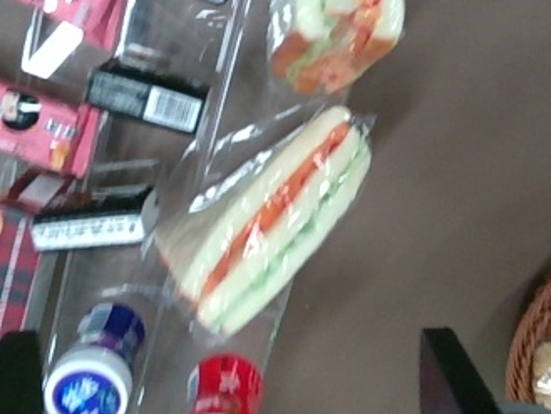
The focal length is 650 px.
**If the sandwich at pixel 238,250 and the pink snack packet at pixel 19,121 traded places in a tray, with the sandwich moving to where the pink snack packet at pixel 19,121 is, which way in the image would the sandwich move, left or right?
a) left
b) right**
a

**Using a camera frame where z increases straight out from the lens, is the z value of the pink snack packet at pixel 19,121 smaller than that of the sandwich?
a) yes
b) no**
b

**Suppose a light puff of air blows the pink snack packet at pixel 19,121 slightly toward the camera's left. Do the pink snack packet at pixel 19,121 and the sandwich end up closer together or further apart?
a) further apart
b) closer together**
a

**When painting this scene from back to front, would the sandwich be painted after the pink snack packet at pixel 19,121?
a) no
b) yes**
b

